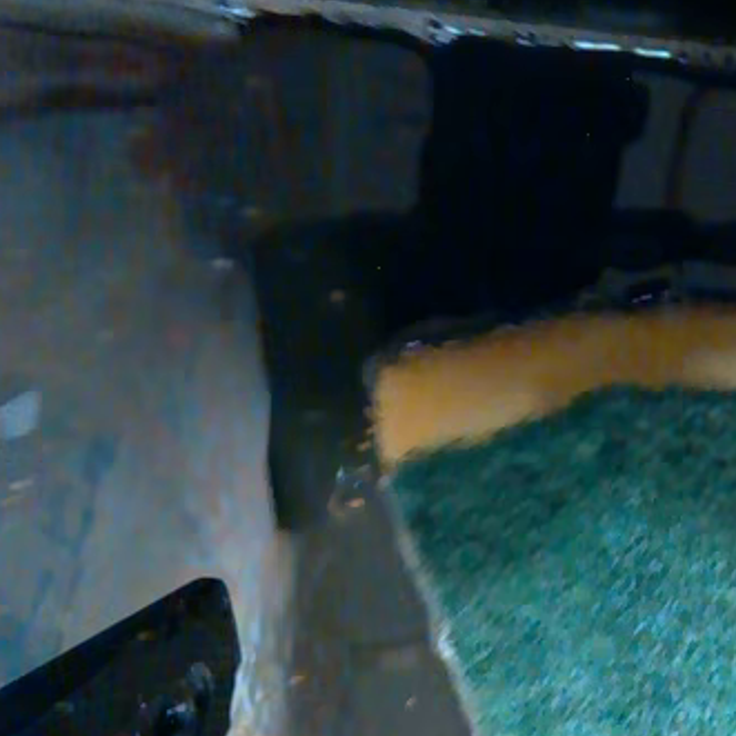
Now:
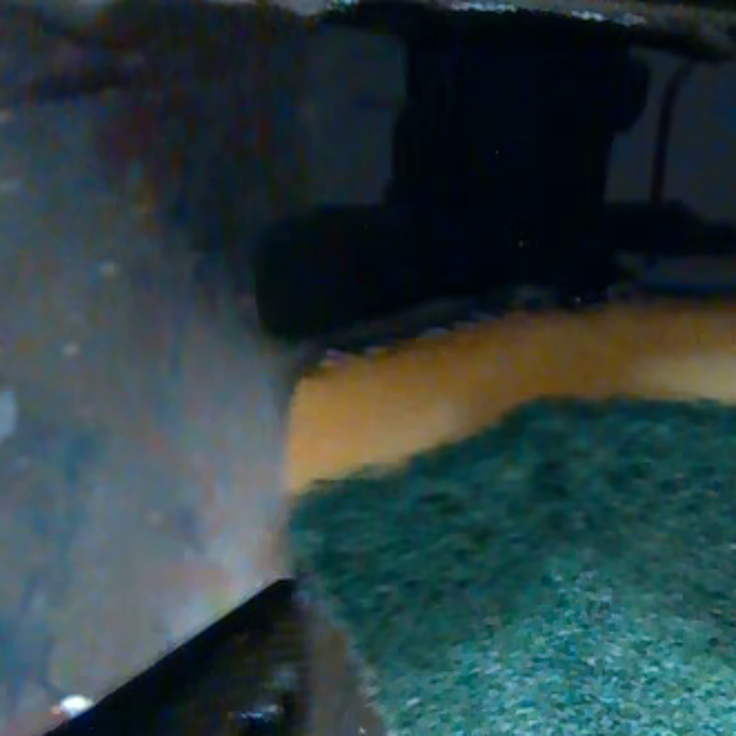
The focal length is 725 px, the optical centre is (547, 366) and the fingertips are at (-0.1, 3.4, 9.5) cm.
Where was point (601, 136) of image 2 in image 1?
[614, 152]
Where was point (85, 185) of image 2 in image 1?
[110, 193]
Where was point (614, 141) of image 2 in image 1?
[624, 156]
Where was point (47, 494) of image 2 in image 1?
[60, 496]
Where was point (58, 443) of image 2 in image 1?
[75, 445]
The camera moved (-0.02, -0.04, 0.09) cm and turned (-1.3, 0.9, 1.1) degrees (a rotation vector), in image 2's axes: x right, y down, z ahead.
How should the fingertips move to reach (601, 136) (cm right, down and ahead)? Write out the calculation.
Match in image 1: (614, 152)
Lens distortion: small
Corrected for the turn = (614, 152) rotated by (1.3, -0.9, -1.1) degrees = (599, 133)
Disparity in y = 133 - 136 = -3 px, too small to triangulate
Estimated depth ~ 7.8 cm
Right of the camera = (x - centre x) * depth / focal length = (601 - 547) * 7.8 / 725 = 0.6 cm
Down from the camera = (y - centre y) * depth / focal length = (136 - 366) * 7.8 / 725 = -2.5 cm
Offset = (right, down, depth) - fingertips = (0.6, -2.5, 7.8) - (-0.1, 3.4, 9.5) = (0.7, -5.9, -1.7) cm
Would the fingertips close on that exact spot? no
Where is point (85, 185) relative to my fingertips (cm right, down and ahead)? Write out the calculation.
Match in image 1: (110, 193)
Lens distortion: small
Corrected for the turn = (110, 193) rotated by (1.3, -0.9, -1.1) degrees = (88, 182)
Disparity in x = 88 - 85 = 3 px, too small to triangulate
Estimated depth ~ 7.9 cm
Right of the camera = (x - centre x) * depth / focal length = (85 - 547) * 7.9 / 725 = -5.0 cm
Down from the camera = (y - centre y) * depth / focal length = (185 - 366) * 7.9 / 725 = -2.0 cm
Offset = (right, down, depth) - fingertips = (-5.0, -2.0, 7.9) - (-0.1, 3.4, 9.5) = (-4.9, -5.4, -1.6) cm
Would the fingertips close on that exact spot? no
